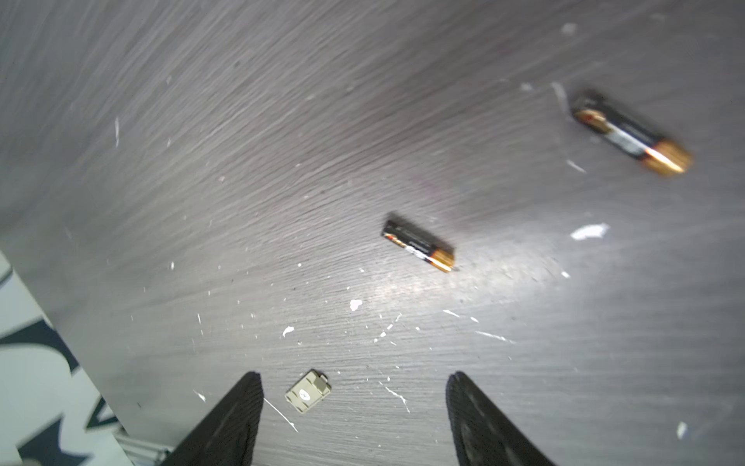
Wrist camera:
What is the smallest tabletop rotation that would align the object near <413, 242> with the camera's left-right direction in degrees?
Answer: 25 deg.
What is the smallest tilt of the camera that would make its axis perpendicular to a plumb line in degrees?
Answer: 63 deg.
